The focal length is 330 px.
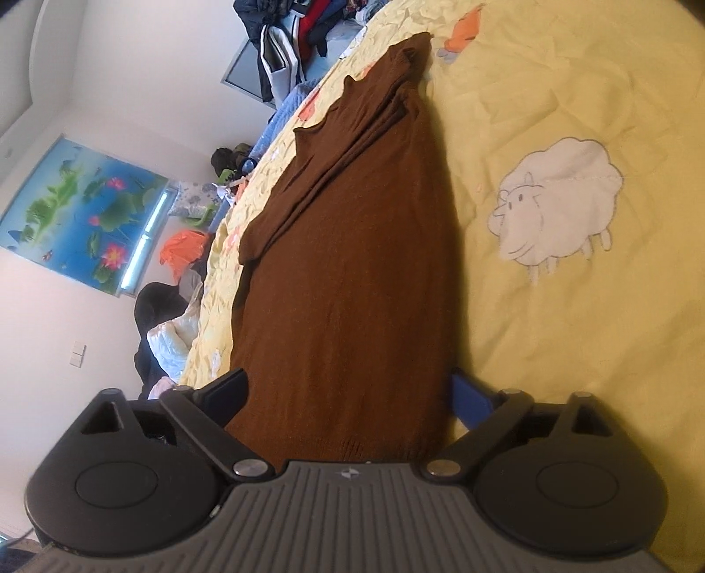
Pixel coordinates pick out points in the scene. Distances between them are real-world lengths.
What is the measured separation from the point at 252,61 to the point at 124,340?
235.9 cm

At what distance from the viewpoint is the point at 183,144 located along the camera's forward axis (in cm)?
278.7

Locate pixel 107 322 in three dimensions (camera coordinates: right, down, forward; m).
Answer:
(-1.755, 0.197, 1.907)

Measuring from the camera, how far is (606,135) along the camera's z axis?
0.336ft

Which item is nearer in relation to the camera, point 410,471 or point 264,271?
point 410,471

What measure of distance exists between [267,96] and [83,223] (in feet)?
5.917

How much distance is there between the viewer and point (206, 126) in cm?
263.8

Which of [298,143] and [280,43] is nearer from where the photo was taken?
[298,143]

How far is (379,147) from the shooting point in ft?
0.941

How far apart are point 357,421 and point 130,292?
2546 millimetres

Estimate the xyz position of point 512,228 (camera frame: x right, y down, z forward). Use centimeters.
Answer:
(8.0, -3.3, 14.5)

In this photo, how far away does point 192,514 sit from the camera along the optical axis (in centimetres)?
4.1

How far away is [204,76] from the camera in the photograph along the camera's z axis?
2.161 m

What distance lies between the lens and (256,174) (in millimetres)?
909

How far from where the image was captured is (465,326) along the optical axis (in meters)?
0.154

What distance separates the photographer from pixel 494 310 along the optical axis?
141 millimetres

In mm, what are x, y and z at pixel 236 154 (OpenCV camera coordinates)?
(-1088, -1366, 2844)

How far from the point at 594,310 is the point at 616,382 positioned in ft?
0.096

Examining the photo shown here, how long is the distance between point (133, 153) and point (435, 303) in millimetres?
3360

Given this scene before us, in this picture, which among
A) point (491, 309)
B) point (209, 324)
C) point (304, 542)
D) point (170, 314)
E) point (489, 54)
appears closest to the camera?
point (304, 542)

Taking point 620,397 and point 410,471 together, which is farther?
point 620,397

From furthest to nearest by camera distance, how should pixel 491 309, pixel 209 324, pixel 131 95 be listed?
pixel 131 95 > pixel 209 324 > pixel 491 309

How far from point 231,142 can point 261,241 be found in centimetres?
293.2
